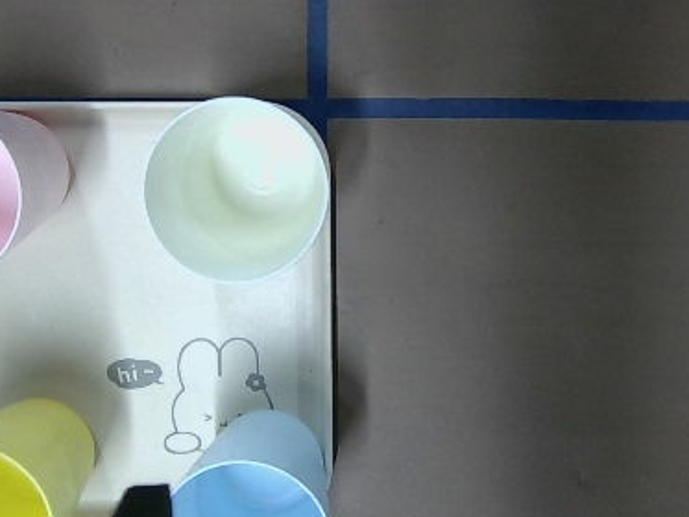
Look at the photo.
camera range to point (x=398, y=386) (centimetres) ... 45.4
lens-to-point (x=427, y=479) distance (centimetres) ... 46.4
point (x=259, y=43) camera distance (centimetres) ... 41.8
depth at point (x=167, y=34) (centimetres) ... 42.0
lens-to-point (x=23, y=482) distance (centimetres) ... 45.7
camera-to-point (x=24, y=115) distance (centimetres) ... 42.7
